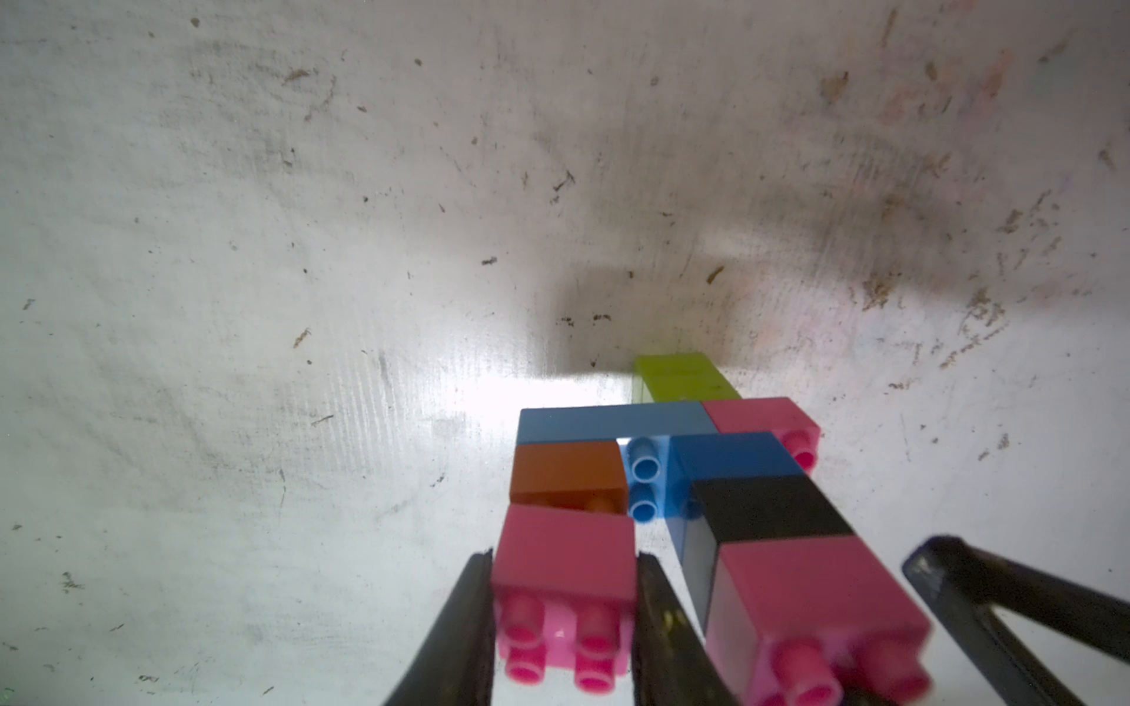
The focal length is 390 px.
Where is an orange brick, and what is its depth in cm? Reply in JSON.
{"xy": [571, 474], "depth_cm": 11.1}
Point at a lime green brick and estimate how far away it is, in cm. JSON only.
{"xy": [672, 378], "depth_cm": 15.8}
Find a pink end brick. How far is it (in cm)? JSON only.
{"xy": [562, 575], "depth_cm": 8.6}
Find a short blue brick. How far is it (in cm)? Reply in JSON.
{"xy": [708, 457], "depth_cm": 11.2}
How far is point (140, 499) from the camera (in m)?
0.192
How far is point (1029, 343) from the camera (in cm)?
17.8
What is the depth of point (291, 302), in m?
0.159
